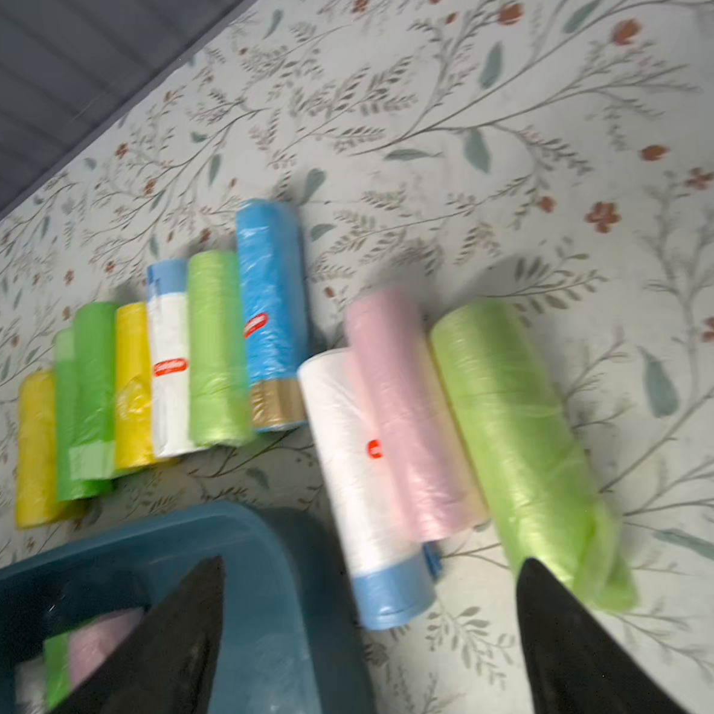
Input: Supposing the image were spun a quarter turn twice, would the pale green roll at (94,325) lie to the right or left of the pink roll at (436,487)?
Output: right
Input: To crop this photo so the pale green roll at (94,325) stays in but the pink roll at (436,487) is cut off, which side should I trim from, left or right?
Output: right
Input: Suppose a cable pulls the pale green roll at (94,325) and the pink roll at (436,487) toward the lens at the same speed. Does the pink roll at (436,487) arrive first?
Output: yes
Input: If a depth map placed the pale green roll at (94,325) at the distance where the pink roll at (436,487) really is, would the mapped distance for the pale green roll at (94,325) be too high or too low?
Output: too low
